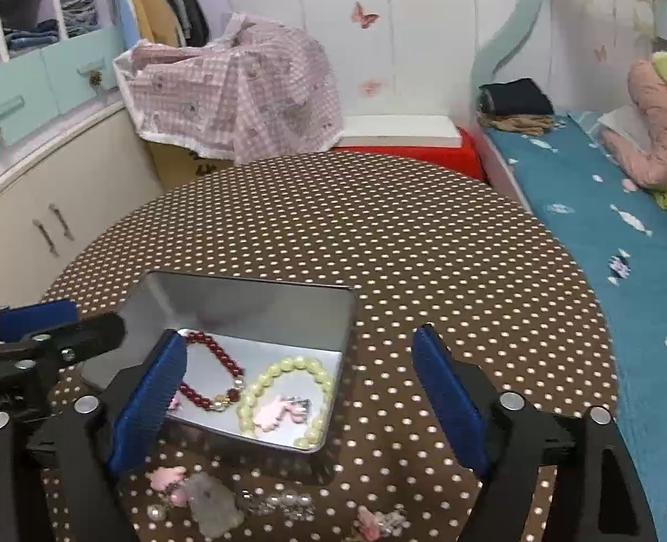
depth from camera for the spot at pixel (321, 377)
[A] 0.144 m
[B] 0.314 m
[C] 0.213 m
C

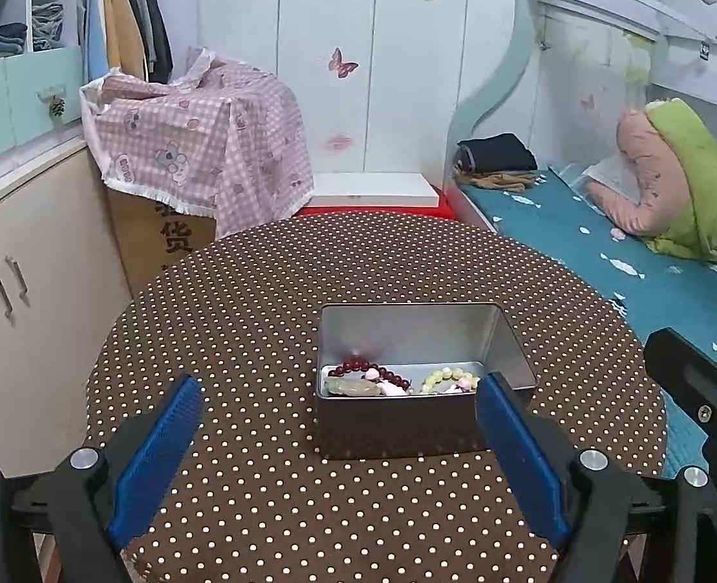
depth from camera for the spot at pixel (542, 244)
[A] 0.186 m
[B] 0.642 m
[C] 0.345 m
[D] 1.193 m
D

